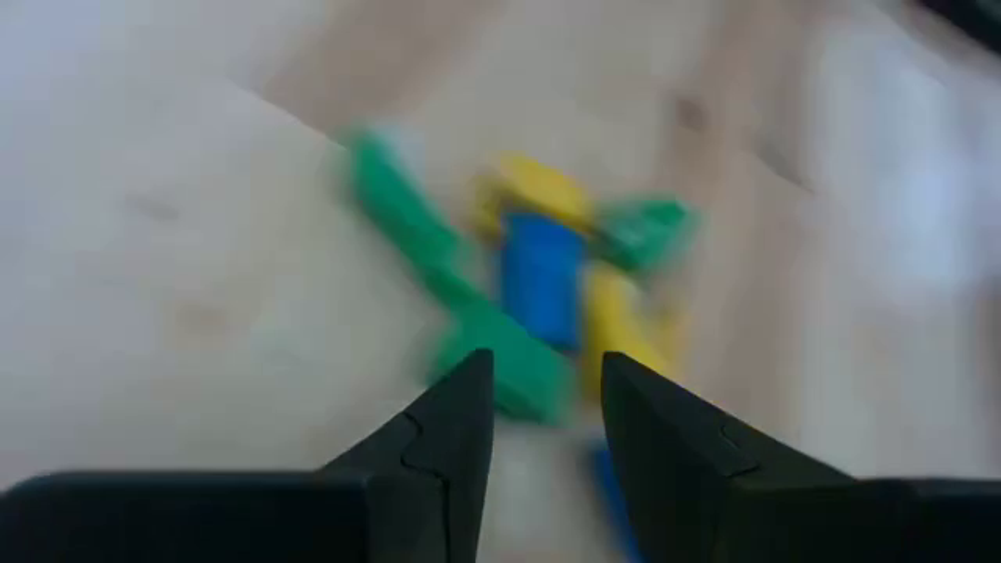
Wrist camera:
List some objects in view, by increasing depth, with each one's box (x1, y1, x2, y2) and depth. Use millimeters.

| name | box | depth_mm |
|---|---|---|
| green plastic toy | [347, 131, 572, 422] | 131 |
| blue plastic block | [500, 213, 585, 352] | 146 |
| yellow plastic toy | [582, 263, 680, 399] | 149 |
| yellow plastic toy | [472, 153, 593, 241] | 152 |
| green plastic toy | [596, 199, 696, 275] | 168 |

